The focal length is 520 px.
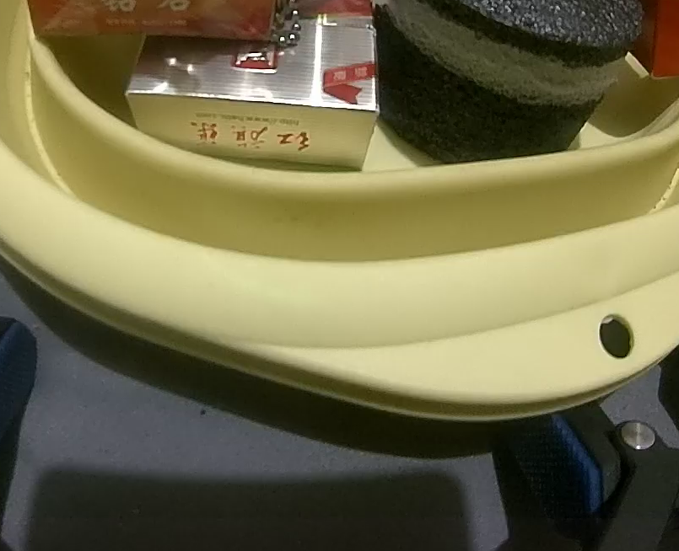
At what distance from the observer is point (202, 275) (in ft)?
0.227

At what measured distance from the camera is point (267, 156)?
11.5 cm

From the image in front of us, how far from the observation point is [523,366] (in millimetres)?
74

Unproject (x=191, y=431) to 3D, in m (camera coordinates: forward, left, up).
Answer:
(0.098, 0.028, -0.032)

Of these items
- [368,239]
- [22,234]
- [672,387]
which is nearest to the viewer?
[22,234]

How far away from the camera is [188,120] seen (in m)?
0.104

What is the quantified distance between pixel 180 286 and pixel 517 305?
0.049m

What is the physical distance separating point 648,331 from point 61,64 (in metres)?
0.128

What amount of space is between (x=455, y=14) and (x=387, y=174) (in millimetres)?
35

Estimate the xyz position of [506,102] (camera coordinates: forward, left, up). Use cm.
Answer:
(10.2, -3.6, 3.5)

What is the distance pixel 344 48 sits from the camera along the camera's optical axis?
0.107m

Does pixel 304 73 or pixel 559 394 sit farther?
pixel 304 73

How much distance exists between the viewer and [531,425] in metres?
0.096

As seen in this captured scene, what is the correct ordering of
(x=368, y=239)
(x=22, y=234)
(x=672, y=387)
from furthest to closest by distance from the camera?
(x=672, y=387) > (x=368, y=239) > (x=22, y=234)

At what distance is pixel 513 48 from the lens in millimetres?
90

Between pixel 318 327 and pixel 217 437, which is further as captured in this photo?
pixel 217 437

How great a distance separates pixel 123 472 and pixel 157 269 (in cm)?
5.0

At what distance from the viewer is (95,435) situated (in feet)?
0.308

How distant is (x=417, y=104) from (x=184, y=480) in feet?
0.312

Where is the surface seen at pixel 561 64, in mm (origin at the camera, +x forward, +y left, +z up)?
(91, -46, 39)

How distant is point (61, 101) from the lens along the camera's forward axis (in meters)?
0.086

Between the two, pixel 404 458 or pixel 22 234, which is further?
pixel 404 458

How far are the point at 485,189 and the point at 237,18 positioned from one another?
61 mm
